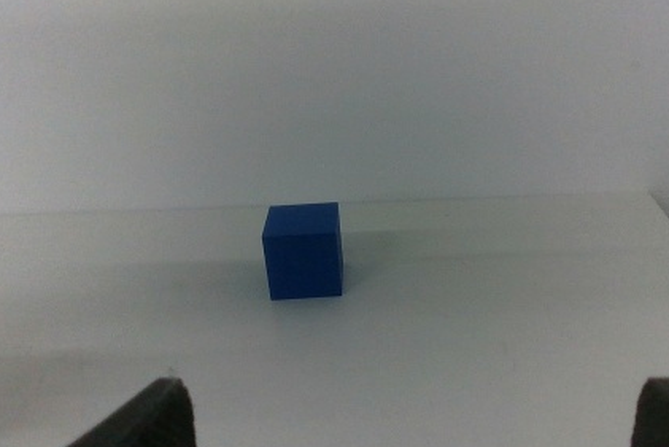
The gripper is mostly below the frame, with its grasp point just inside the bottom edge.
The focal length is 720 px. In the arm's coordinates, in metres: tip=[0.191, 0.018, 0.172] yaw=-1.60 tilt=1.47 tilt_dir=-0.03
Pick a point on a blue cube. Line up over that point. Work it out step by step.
Blue cube: pixel (302, 250)
Spot straight below the gripper: below the image
Error right in the image ≈ -0.061 m
Error up in the image ≈ 0.343 m
Image right, in the arm's axes = (cos(yaw), sin(yaw)) = (cos(-1.60), sin(-1.60)) = (-0.029, -1.000)
Image up, in the arm's axes = (-sin(yaw), cos(yaw)) = (1.000, -0.029)
Move = error right × image right + error up × image up = -0.061 × (-0.029, -1.000) + 0.343 × (1.000, -0.029) = (0.345, 0.051) m
Goal = tip + move = (0.191, 0.018) + (0.345, 0.051) = (0.536, 0.069) m
Length of the move = √(0.345² + 0.051²) = 0.349 m
Lined up before moving (within 0.02 m)? 0.349 ≥ 0.02, so no
